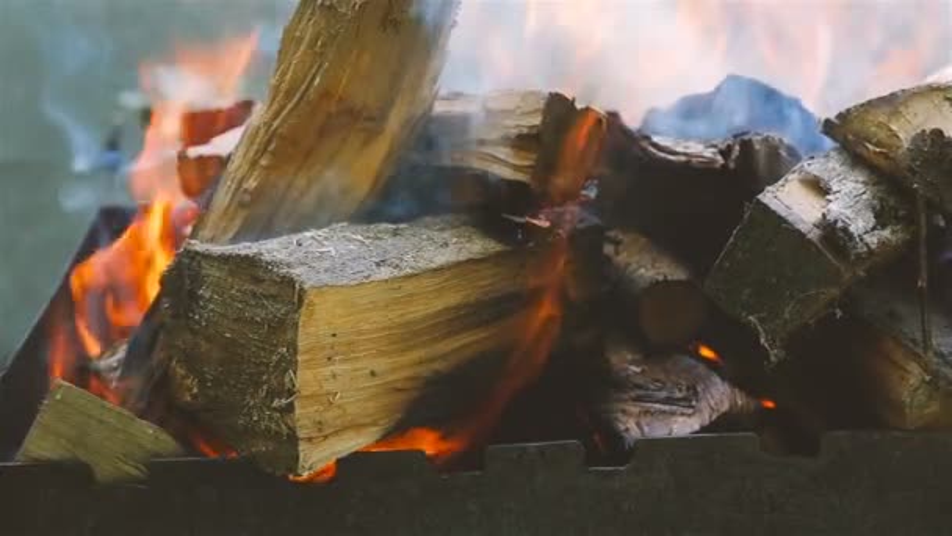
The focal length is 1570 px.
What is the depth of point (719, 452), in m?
0.86
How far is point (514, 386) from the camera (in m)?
0.97
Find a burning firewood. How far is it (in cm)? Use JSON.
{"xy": [345, 331], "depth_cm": 84.2}
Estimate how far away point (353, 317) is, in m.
0.84
